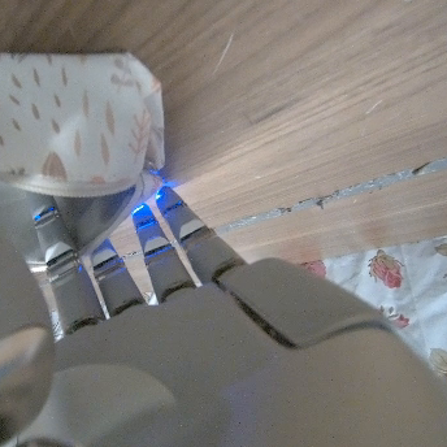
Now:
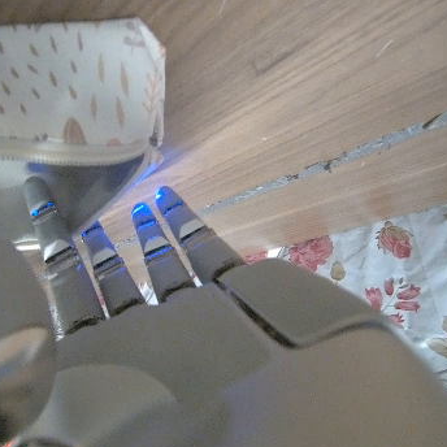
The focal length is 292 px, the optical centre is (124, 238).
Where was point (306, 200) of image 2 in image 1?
[299, 229]
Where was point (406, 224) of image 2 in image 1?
[397, 254]
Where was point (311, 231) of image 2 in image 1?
[304, 256]
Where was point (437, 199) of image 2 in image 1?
[428, 232]
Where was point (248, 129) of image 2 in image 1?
[243, 168]
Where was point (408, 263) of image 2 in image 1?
[398, 293]
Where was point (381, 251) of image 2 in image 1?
[372, 279]
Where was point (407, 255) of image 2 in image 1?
[397, 285]
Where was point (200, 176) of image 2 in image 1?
[195, 205]
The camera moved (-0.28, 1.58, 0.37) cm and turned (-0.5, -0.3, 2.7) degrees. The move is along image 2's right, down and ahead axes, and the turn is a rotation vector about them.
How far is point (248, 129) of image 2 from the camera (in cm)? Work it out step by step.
In image 1: (243, 168)
Lens distortion: small, but non-square pixels can throw off triangulation
Depth by eye ≈ 17.6 cm
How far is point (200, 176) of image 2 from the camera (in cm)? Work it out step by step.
In image 1: (195, 205)
Lens distortion: small, but non-square pixels can throw off triangulation
Depth by eye ≈ 22.5 cm
